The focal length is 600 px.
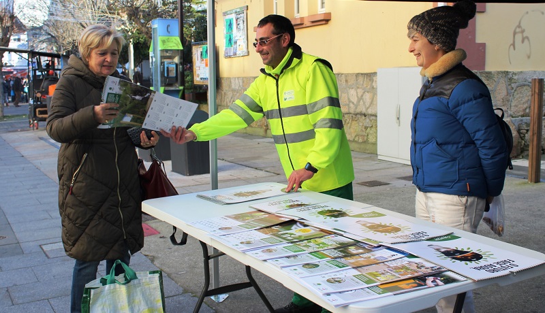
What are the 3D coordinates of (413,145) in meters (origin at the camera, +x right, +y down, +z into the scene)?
(0.79, -0.06, 3.36)

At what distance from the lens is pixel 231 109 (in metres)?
3.93

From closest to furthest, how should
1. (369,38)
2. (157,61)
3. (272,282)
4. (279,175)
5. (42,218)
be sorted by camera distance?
(272,282) < (42,218) < (279,175) < (369,38) < (157,61)

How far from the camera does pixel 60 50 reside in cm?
4225

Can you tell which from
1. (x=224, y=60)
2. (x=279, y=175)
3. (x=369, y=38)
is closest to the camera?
(x=279, y=175)

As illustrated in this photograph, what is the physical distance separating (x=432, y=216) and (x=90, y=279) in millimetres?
1936

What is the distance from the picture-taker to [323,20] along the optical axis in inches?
496

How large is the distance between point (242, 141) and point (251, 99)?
10762 mm

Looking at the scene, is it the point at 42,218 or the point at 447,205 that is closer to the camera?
the point at 447,205

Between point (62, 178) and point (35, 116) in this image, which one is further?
point (35, 116)

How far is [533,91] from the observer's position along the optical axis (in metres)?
7.89

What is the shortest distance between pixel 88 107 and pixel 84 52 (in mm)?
376

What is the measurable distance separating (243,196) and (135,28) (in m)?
28.9

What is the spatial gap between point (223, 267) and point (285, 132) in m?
1.85

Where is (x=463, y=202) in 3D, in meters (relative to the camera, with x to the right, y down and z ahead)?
(0.99, 0.24, 3.12)

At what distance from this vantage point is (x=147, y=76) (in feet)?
113

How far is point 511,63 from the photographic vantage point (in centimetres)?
1007

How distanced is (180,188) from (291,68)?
5134 mm

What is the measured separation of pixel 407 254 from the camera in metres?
2.28

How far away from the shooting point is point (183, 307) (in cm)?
423

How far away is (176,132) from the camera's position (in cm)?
356

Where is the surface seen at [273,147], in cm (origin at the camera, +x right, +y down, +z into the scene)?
(2, -18, 1279)

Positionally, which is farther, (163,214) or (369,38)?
(369,38)
